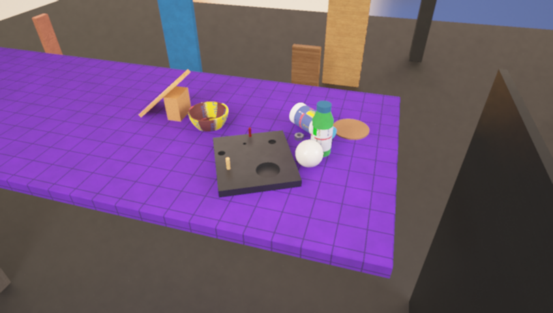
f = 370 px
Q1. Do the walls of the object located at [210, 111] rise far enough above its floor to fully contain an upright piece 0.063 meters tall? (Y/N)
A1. N

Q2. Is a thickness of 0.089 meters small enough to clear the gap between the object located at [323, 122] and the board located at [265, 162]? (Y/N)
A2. N

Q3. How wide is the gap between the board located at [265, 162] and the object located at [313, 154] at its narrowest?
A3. 0.006 meters

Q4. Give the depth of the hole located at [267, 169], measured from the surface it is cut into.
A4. 0.010 meters

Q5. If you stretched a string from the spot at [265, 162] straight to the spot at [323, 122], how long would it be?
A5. 0.145 meters

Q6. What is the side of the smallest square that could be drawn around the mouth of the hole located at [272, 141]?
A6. 0.018 meters

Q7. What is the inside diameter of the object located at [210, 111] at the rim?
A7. 0.089 meters

